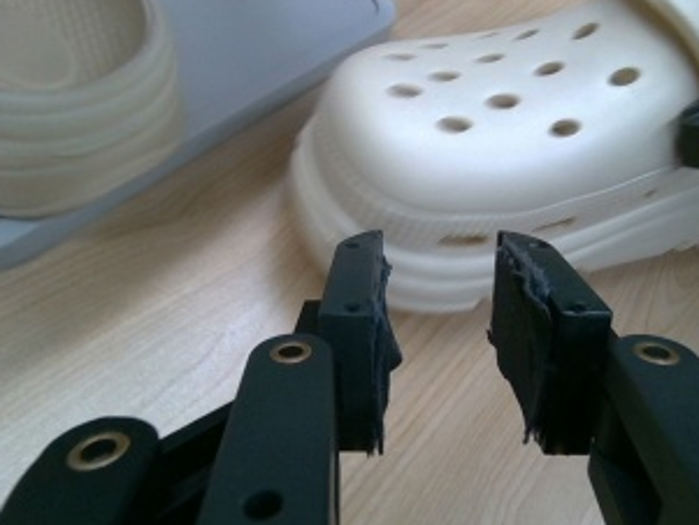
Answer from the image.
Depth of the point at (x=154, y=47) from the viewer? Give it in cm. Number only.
15.5
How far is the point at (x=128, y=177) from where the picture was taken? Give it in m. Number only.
0.173
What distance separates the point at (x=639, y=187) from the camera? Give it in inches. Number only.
6.5
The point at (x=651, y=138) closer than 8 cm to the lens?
no
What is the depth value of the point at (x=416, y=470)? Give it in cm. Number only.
17.4
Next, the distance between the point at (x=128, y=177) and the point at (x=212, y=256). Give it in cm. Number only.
4.0
